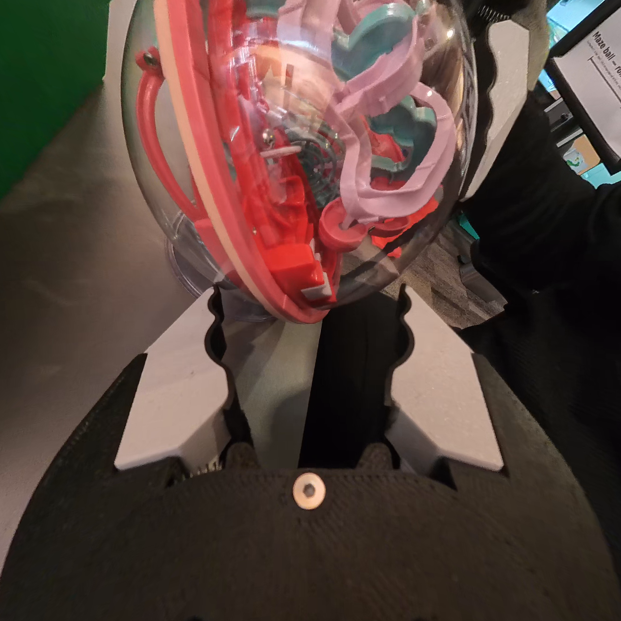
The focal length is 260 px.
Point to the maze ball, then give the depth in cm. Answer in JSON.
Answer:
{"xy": [295, 151], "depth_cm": 7.6}

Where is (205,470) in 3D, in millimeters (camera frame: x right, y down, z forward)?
(-27, 42, 68)

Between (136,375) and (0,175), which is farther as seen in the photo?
(0,175)

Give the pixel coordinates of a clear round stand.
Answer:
(188,268)

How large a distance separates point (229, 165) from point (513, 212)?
33.0 centimetres

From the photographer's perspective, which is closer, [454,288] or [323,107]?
[323,107]

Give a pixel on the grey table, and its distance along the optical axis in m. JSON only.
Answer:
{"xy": [67, 302], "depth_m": 0.135}

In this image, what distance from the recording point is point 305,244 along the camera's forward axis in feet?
0.288

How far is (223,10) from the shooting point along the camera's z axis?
0.219 feet

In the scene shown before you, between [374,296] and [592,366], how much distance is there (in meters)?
0.198

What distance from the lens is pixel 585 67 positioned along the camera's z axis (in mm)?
436

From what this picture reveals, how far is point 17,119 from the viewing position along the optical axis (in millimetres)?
123

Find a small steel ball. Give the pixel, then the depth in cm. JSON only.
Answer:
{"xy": [268, 137], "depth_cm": 7.3}

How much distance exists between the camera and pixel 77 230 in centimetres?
15.0

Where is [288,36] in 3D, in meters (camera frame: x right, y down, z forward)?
(-0.006, -0.075, 0.072)

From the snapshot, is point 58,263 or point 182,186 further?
point 58,263

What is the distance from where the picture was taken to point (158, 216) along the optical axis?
0.341ft

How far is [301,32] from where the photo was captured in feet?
0.236

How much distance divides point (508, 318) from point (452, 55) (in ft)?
0.923

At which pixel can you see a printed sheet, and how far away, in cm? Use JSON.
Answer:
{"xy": [598, 67], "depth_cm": 42.7}

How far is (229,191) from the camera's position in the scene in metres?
0.066
